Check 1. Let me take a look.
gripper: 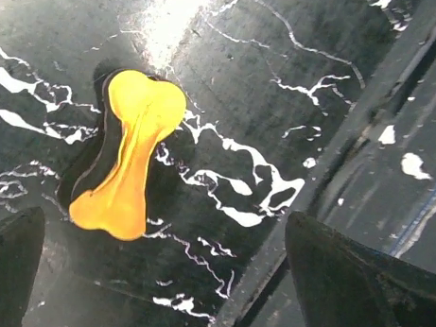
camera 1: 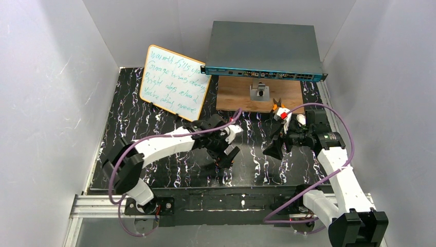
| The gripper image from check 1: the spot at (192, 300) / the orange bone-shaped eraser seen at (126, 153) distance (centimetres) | 11.3 |
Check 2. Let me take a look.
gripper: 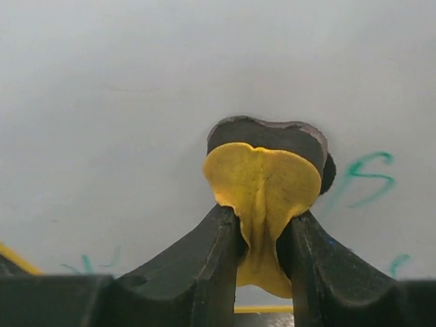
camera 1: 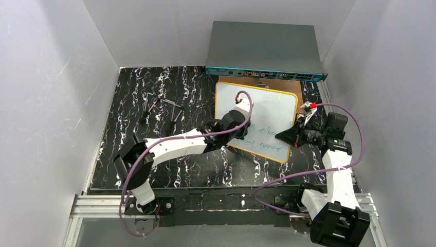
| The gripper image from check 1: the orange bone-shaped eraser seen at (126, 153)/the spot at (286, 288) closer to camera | orange bone-shaped eraser seen at (126, 153) |
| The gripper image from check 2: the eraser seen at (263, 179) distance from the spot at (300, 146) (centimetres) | 1.5 |
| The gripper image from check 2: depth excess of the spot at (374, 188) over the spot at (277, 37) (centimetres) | 3.0 |
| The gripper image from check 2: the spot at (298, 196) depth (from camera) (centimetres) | 11.6 |
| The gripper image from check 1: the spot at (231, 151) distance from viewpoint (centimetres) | 21.6 |
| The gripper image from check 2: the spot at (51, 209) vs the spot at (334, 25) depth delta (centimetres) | 7.8 |
